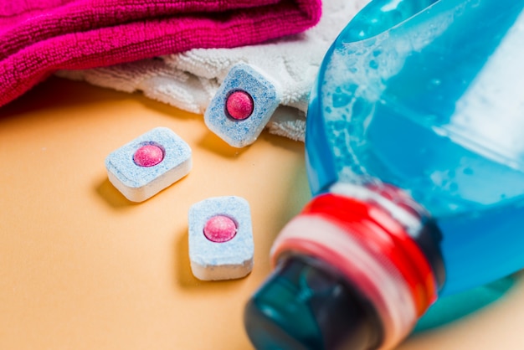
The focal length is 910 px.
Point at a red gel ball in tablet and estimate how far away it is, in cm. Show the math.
Pixel: (219, 229)
Endpoints: (203, 230), (236, 227)
Span in pixels = √((236 - 203)² + (230 - 227)²) = 33 px
Physical span ≈ 1.4 cm
Depth = focal length × physical span / span in pixels = 910 × 1.4 / 33 = 38.6 cm
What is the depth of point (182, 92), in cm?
45.0
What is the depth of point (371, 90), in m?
0.377
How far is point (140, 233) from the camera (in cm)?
40.4
